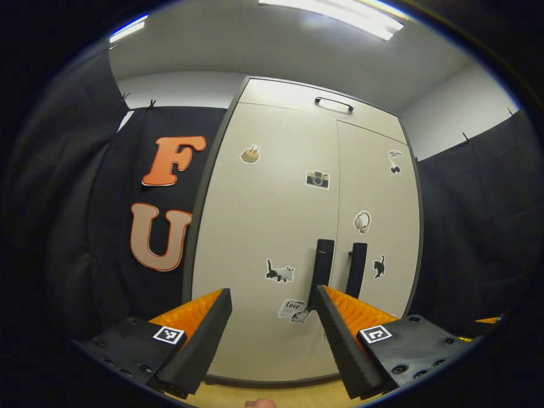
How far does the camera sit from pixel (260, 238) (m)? 0.320 m
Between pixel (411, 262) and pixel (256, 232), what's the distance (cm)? 38.3 cm
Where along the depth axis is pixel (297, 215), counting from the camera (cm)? 33.6 cm
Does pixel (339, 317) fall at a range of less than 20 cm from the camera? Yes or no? yes
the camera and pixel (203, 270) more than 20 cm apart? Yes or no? yes
